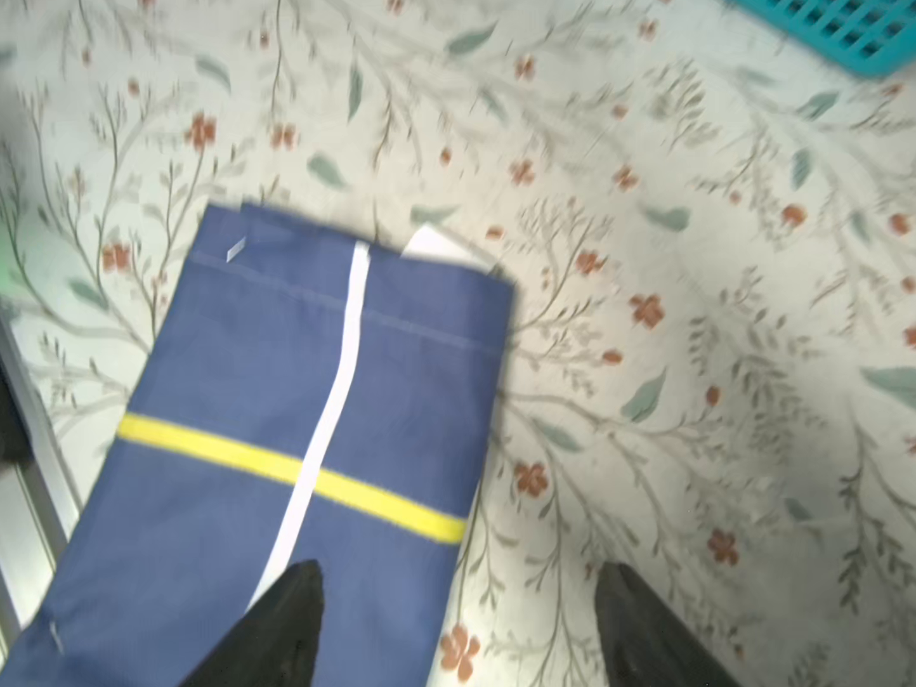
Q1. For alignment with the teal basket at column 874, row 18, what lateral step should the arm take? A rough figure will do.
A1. 0.19 m to the right or so.

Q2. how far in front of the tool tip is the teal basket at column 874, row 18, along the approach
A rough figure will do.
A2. 0.19 m.

